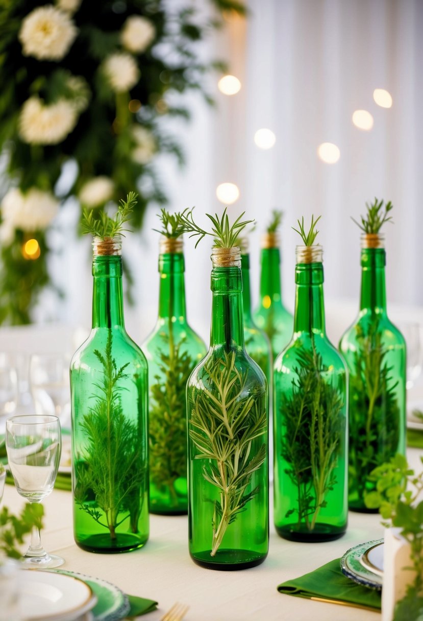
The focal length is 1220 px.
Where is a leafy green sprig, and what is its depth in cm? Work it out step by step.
Location: (218, 229)
Edges: (183, 224), (253, 221)
Size in the image = √((253 − 183)² + (224 − 221)²) = 70 px
Real size ≈ 6.5 cm
Distance from the camera = focal length × real size ÷ size in the image = 1220 × 6.5 ÷ 70 = 113.3 cm
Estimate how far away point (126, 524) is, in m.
1.216
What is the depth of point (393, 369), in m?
1.361
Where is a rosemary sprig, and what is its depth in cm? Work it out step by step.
Location: (110, 454)
Edges: (108, 331), (112, 540)
Size in the image = √((112 − 108)² + (540 − 331)²) = 209 px
Real size ≈ 20.6 cm
Distance from the camera = focal length × real size ÷ size in the image = 1220 × 20.6 ÷ 209 = 120.2 cm
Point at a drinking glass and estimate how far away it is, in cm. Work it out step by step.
Location: (34, 470)
Edges: (31, 415), (40, 568)
Size in the image = √((40 − 31)² + (568 − 415)²) = 153 px
Real size ≈ 14.5 cm
Distance from the camera = focal length × real size ÷ size in the image = 1220 × 14.5 ÷ 153 = 115.6 cm
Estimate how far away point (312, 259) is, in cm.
121.5
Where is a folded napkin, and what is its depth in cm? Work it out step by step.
Location: (332, 588)
Edges: (280, 584), (379, 597)
Size in the image = √((379 − 280)² + (597 − 584)²) = 100 px
Real size ≈ 8.9 cm
Distance from the camera = focal length × real size ÷ size in the image = 1220 × 8.9 ÷ 100 = 108.6 cm
